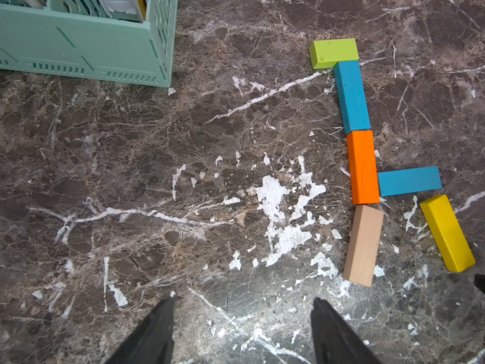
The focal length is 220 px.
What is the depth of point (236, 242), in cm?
26.5
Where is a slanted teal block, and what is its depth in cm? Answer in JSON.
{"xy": [352, 100], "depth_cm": 28.5}
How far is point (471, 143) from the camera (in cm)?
31.7
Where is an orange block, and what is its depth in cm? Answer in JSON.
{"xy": [361, 147], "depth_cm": 28.0}
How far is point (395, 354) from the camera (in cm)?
27.3
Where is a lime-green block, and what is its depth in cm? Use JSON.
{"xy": [331, 52], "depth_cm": 28.9}
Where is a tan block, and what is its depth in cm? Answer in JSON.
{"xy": [358, 269], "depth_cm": 26.4}
